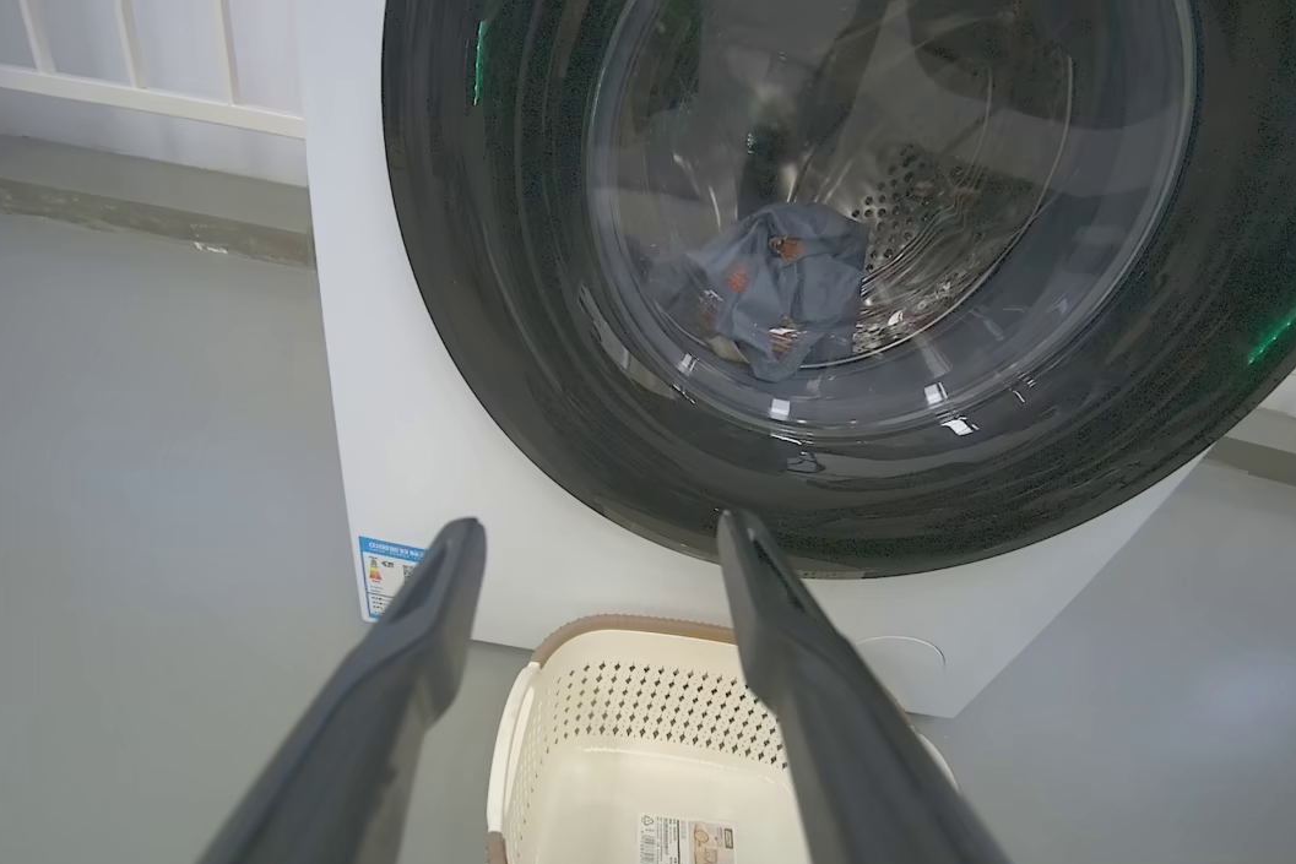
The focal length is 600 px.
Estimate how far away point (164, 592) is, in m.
0.518
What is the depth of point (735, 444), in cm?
37.3
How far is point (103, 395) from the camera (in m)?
0.678
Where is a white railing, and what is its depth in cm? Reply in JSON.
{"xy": [90, 90], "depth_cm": 94.1}
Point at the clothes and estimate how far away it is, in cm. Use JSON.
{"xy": [780, 287], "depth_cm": 43.4}
